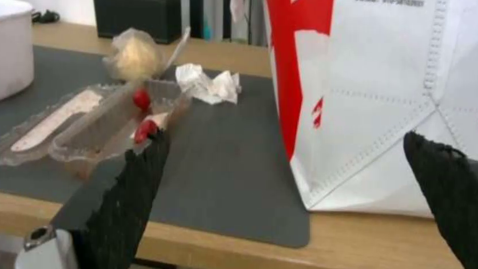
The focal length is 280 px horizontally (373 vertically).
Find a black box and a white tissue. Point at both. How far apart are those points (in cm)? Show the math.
Black box: at (152, 12), depth: about 74.3 cm
White tissue: at (219, 89), depth: about 48.5 cm
Gap across the image: about 29.0 cm
Depth gap = 74.3 - 48.5 = 25.8 cm
Total distance = sqrt(gap across the image^2 + depth gap^2) = sqrt(29.0^2 + 25.8^2) = 38.8 cm
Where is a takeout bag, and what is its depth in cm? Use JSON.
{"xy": [402, 32], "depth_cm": 23.2}
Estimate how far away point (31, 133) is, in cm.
32.9
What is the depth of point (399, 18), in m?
0.229
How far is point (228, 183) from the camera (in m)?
0.316
